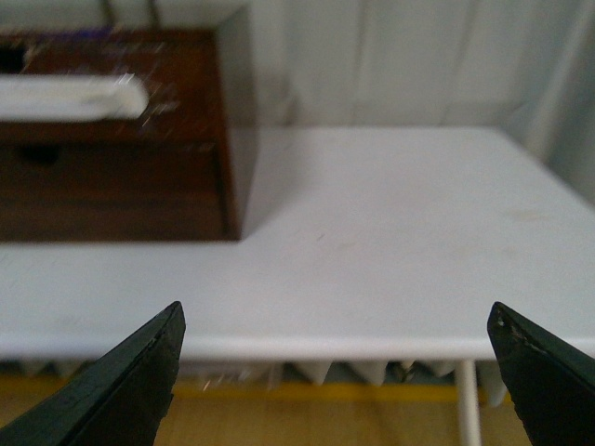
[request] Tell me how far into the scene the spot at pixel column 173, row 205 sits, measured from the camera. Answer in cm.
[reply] 37.2
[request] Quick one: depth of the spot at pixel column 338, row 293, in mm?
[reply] 352
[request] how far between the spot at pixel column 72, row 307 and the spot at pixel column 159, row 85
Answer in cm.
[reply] 21.3
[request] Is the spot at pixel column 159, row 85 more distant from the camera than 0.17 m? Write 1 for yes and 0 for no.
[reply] 1
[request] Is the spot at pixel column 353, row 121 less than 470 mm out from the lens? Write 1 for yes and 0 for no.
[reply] 0
